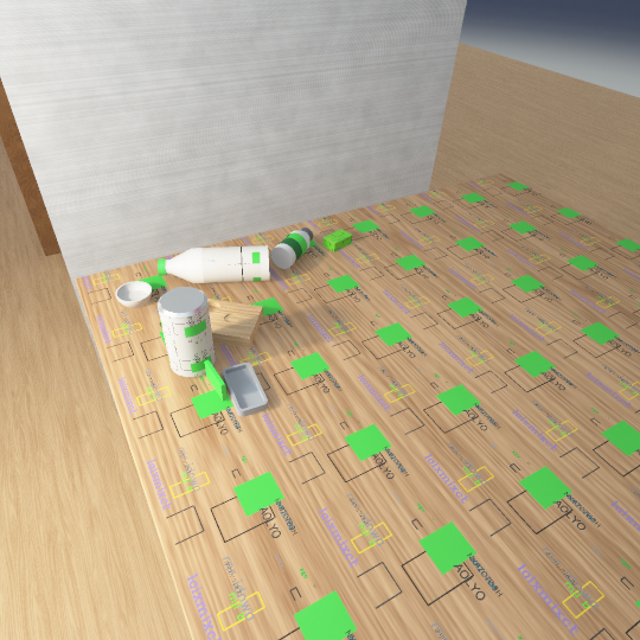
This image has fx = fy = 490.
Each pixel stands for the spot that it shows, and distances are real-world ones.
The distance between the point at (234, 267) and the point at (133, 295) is 181 mm.
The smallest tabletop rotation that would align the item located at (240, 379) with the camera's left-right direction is 66 deg.
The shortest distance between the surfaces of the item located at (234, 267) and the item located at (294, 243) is 11 mm.
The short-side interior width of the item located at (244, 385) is 35 mm.
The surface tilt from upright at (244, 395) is 89 deg.
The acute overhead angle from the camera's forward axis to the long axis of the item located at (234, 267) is 80 deg.
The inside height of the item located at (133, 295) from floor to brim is 14 mm.
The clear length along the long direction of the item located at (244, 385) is 78 mm.
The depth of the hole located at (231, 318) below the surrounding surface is 3 mm.
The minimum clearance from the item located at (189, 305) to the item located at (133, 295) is 132 mm.
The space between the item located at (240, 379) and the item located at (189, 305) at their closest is 22 mm.
